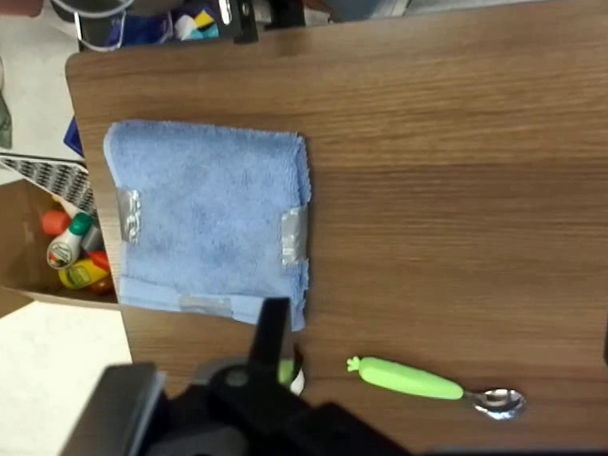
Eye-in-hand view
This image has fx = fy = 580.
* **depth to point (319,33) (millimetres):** 431
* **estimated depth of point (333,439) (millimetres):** 90
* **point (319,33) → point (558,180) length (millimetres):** 202
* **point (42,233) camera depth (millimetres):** 1351
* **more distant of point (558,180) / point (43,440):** point (43,440)
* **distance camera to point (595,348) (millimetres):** 431
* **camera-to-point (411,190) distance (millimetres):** 442
